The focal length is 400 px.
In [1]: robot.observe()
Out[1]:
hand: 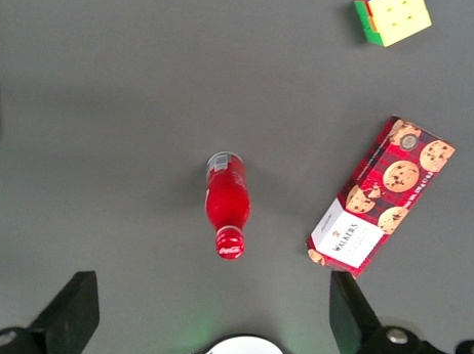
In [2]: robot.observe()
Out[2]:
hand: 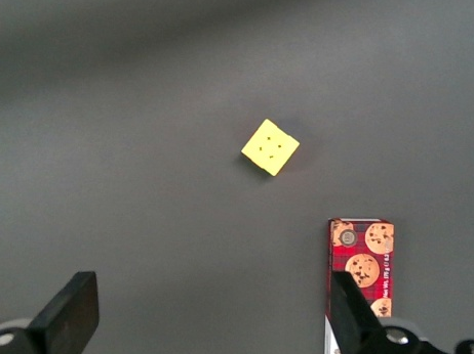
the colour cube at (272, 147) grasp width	2 inches.
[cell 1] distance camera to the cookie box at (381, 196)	21 inches.
